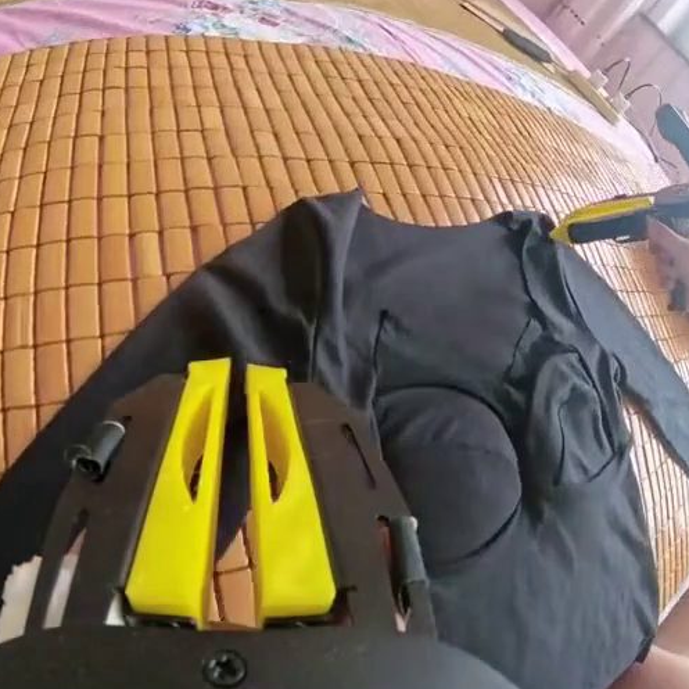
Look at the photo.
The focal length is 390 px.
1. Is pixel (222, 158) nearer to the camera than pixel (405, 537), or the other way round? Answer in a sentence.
Of pixel (405, 537) and pixel (222, 158), nearest the camera position is pixel (405, 537).
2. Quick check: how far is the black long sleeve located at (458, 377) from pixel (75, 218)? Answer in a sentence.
The straight-line distance between the black long sleeve located at (458, 377) and pixel (75, 218) is 285 mm.
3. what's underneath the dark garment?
The garment is lying on a brown mat made of small rectangular tiles.
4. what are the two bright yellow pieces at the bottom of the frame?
They're the fingertips of a gripper.
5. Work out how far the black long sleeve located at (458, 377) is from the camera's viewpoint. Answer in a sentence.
From the lens, the black long sleeve located at (458, 377) is about 278 mm away.
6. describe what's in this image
A black long-sleeved top is spread out on a brown tiled mat, with a yellow-tipped gripper in the foreground and another one held at the right, and pink patterned fabric behind.
